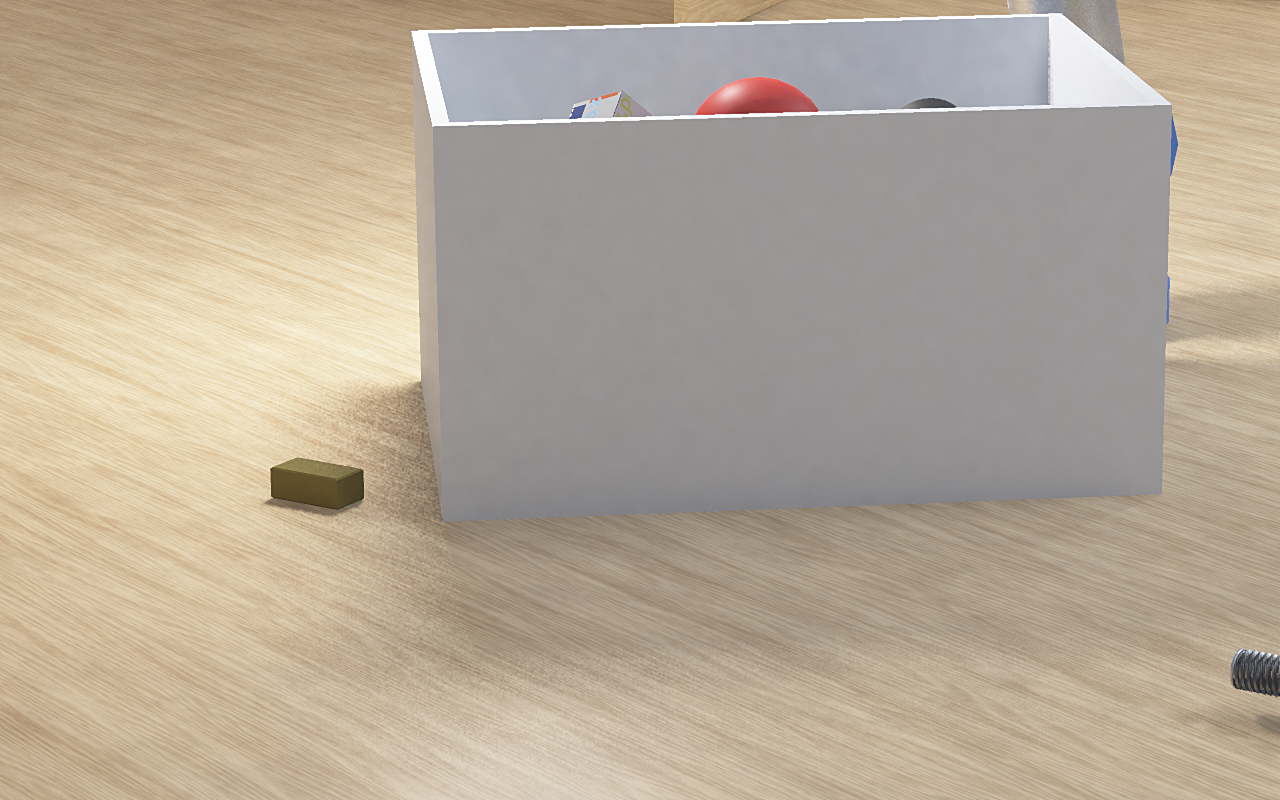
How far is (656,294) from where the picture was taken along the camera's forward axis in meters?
2.070

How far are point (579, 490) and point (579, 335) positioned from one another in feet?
0.287

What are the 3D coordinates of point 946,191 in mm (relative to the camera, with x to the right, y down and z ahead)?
(166, -113, 2070)

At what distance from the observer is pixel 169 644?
1.897 metres

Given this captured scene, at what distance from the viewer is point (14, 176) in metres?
2.990

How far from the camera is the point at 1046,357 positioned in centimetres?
210.0

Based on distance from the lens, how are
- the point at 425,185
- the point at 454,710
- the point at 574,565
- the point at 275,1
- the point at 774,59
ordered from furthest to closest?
the point at 275,1
the point at 774,59
the point at 425,185
the point at 574,565
the point at 454,710

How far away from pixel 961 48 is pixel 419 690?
0.699m

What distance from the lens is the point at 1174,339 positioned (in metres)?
2.459

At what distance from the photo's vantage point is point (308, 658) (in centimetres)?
187.5

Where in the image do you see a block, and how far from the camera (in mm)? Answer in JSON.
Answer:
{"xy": [317, 483], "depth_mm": 2118}

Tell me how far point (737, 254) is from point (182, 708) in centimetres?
43.7

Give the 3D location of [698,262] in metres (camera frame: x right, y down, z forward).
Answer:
(0.032, -0.074, 2.067)

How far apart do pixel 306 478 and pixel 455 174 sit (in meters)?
0.202

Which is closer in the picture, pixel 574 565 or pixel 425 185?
pixel 574 565

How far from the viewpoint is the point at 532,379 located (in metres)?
2.076

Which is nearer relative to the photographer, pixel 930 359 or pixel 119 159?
pixel 930 359

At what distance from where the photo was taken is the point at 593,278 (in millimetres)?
2064
